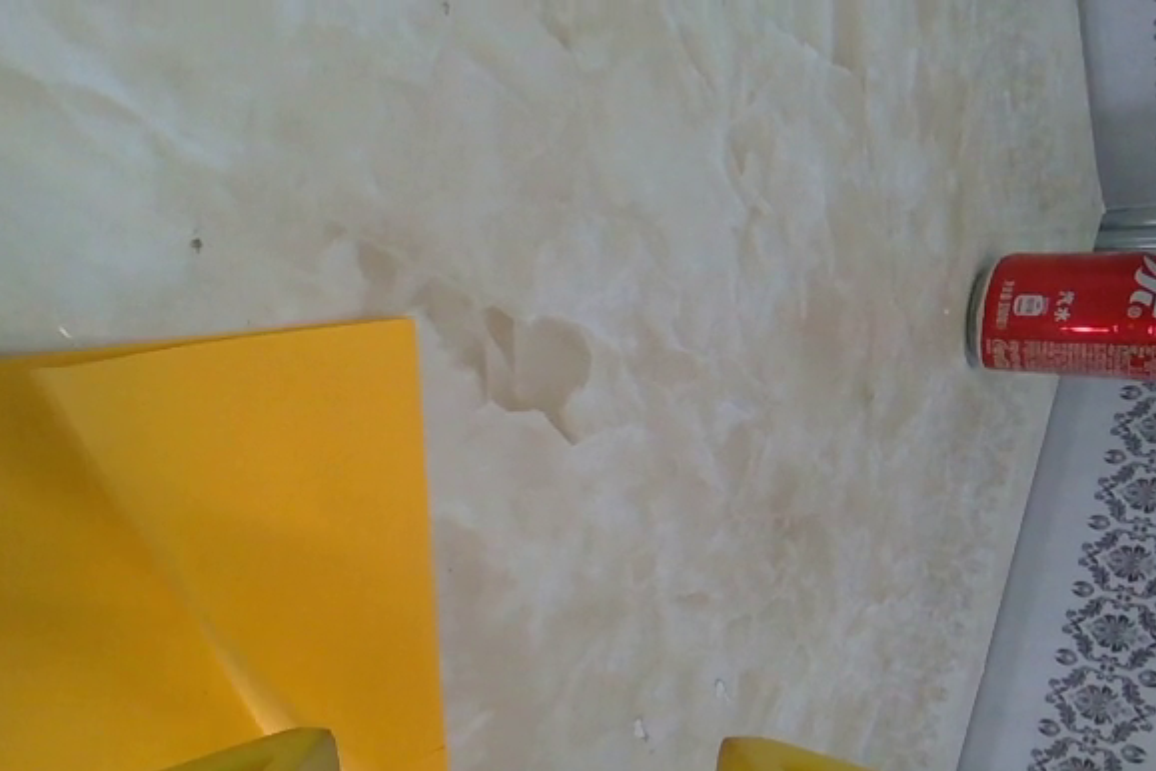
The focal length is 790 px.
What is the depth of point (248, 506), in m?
0.144
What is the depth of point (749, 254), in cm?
25.9
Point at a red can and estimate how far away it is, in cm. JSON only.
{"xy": [1091, 314], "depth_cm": 39.8}
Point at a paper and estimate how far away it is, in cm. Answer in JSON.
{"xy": [164, 550], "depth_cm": 13.4}
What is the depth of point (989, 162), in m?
0.428
